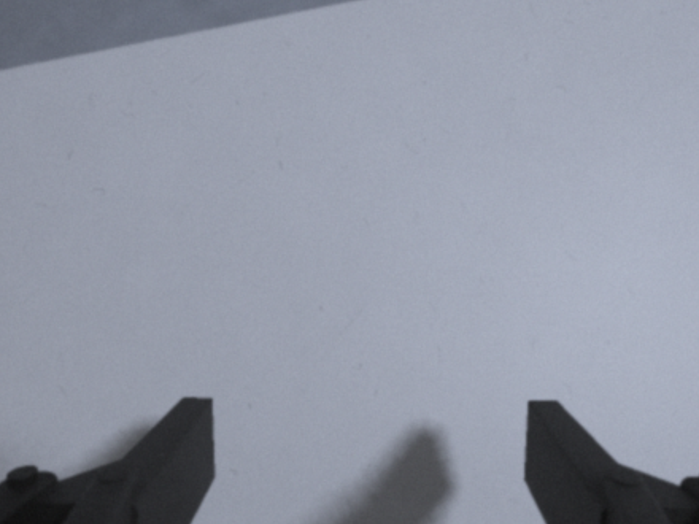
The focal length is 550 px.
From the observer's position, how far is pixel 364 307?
0.580 ft

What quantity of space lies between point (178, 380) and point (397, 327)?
0.07m

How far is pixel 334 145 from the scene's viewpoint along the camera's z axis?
0.19 metres

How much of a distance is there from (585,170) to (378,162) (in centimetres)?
7.2

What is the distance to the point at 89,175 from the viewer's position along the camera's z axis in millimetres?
188

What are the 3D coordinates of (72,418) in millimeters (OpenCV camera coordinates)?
(-82, 46, 168)

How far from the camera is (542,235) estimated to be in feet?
0.60

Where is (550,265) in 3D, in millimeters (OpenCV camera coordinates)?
(66, 1, 180)

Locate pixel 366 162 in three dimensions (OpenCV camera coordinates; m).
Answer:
(0.006, -0.034, 0.190)

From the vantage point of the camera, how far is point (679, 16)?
206 millimetres

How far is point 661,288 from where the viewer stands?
0.585 feet

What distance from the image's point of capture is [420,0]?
20.7 centimetres

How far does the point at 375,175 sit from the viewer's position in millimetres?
188

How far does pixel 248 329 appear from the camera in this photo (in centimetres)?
17.5
